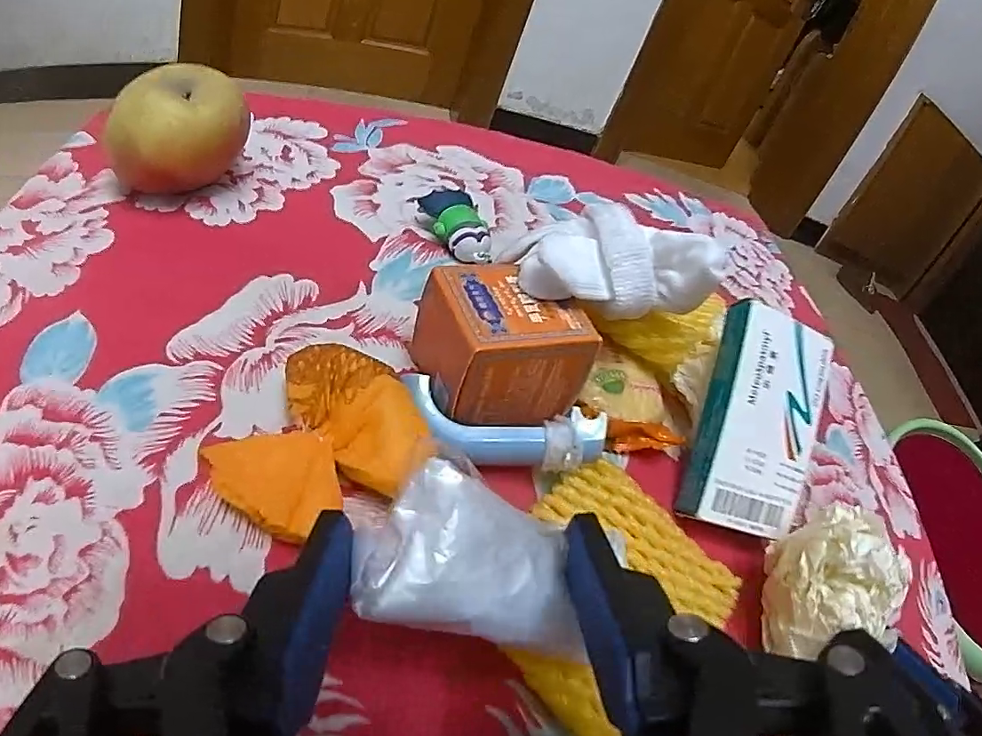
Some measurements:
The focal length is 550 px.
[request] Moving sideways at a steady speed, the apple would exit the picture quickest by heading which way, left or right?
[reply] left
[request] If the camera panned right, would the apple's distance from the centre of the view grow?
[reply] yes
